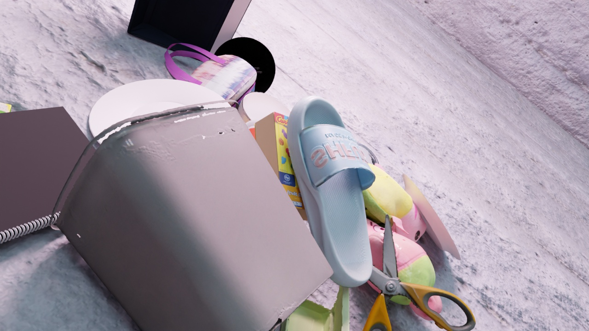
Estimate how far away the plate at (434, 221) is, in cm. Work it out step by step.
Endpoints: (403, 174), (457, 259)
Actual size ≈ 19.2 cm
Apparent size = √((457 − 403)² + (259 − 174)²) = 101 px
Focal length ≈ 420 px
Depth = focal length × actual size ÷ apparent size = 420 × 19.2 ÷ 101 = 79.8 cm
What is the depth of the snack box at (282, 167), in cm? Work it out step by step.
Endpoints: (282, 114), (302, 219)
Actual size ≈ 14.2 cm
Apparent size = √((302 − 282)² + (219 − 114)²) = 107 px
Depth = focal length × actual size ÷ apparent size = 420 × 14.2 ÷ 107 = 55.7 cm
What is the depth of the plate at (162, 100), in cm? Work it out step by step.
Endpoints: (89, 129), (217, 93)
Actual size ≈ 20.0 cm
Apparent size = √((217 − 89)² + (129 − 93)²) = 133 px
Depth = focal length × actual size ÷ apparent size = 420 × 20.0 ÷ 133 = 63.2 cm
